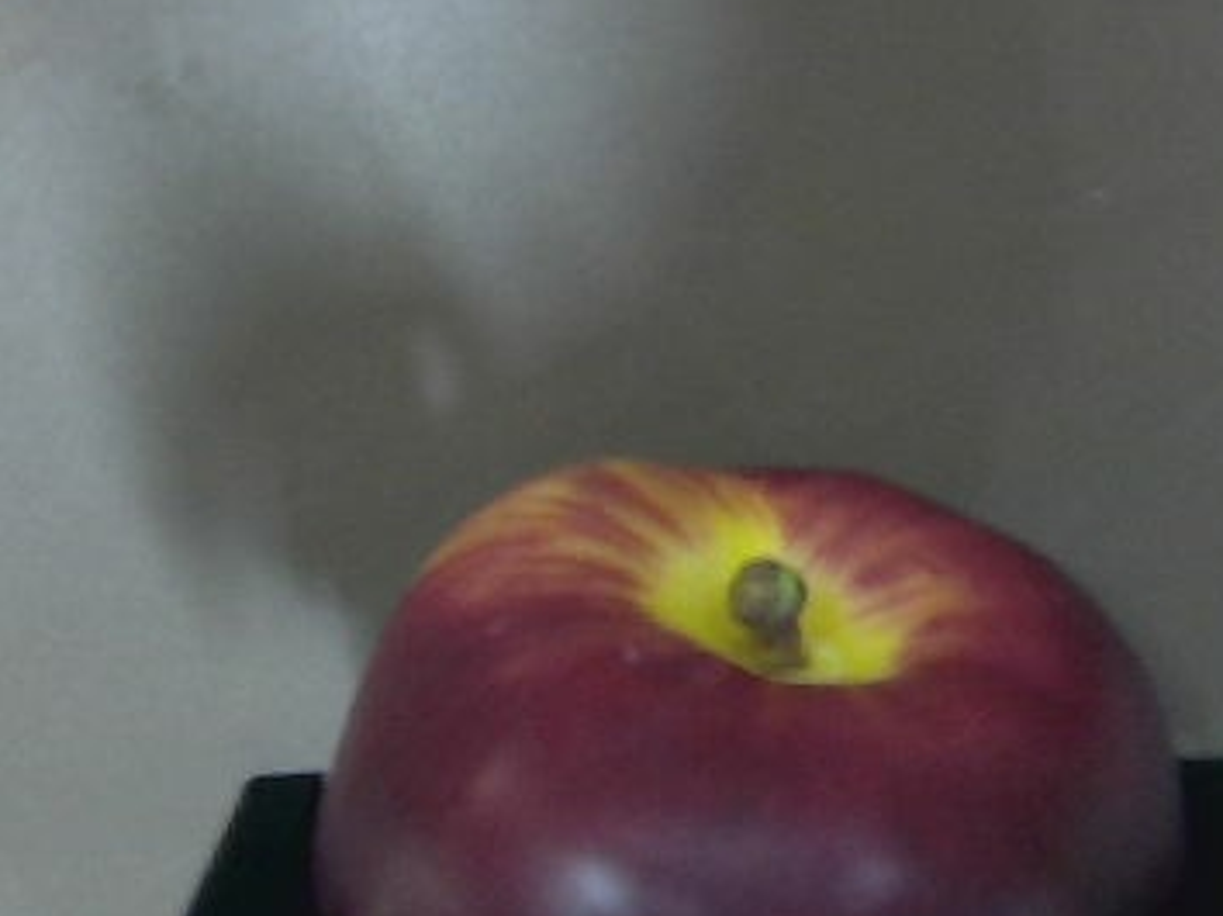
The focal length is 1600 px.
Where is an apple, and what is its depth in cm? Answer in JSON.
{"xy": [730, 769], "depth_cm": 11.6}
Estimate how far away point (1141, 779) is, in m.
0.128
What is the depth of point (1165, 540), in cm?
16.4
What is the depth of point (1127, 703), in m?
0.133
